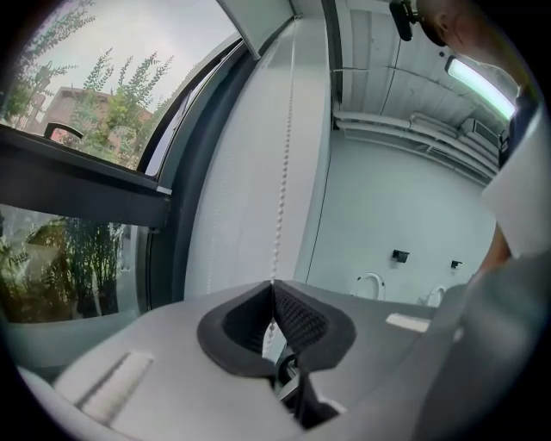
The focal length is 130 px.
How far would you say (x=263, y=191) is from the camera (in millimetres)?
206

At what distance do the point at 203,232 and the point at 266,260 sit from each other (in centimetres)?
14.5

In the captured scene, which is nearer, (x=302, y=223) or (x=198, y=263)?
(x=302, y=223)

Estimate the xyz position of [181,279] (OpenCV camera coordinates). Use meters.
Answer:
(-0.203, 0.137, 0.241)

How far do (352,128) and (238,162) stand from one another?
2.025m

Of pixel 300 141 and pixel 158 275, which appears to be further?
pixel 158 275

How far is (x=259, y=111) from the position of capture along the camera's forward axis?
23.4 centimetres

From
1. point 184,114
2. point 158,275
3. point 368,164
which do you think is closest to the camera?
point 184,114

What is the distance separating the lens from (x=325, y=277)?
124.1 cm

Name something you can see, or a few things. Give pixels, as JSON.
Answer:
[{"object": "blind", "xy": [259, 18]}]

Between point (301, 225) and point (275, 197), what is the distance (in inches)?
2.31

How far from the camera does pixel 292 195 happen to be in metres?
0.186

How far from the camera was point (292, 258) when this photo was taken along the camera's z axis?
17.5cm

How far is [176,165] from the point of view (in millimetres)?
222

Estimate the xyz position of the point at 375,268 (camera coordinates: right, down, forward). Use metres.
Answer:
(1.079, 0.520, 1.094)

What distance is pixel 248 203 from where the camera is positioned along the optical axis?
0.703ft

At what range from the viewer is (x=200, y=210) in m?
0.255

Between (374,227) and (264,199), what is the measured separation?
1.581m
